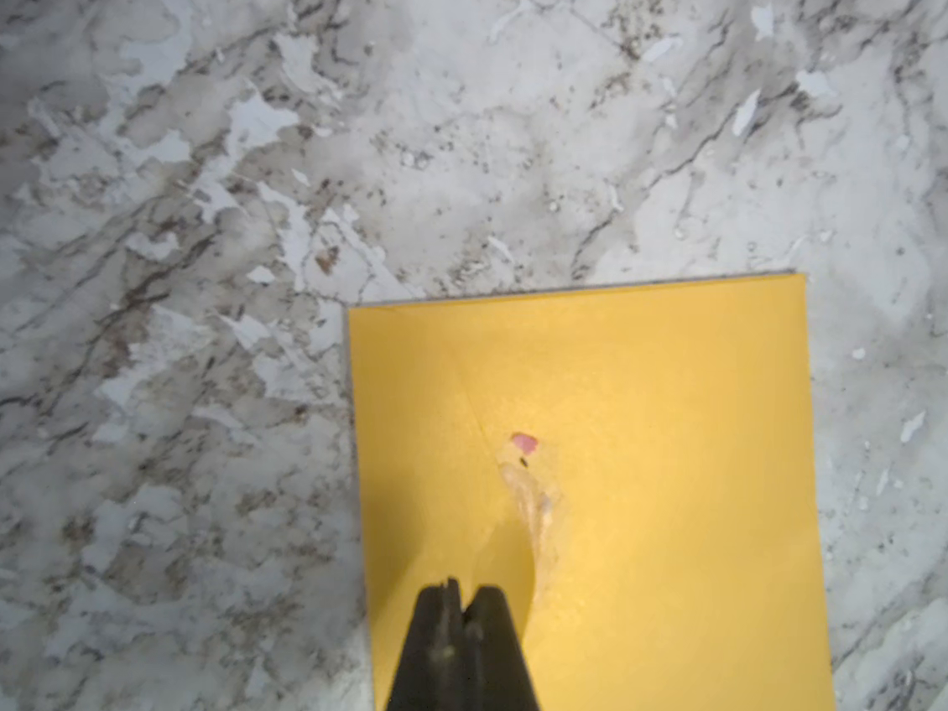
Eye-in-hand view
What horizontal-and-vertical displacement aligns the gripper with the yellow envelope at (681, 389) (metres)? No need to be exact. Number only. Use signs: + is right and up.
0.05, 0.01
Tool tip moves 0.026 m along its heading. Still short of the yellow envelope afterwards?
yes
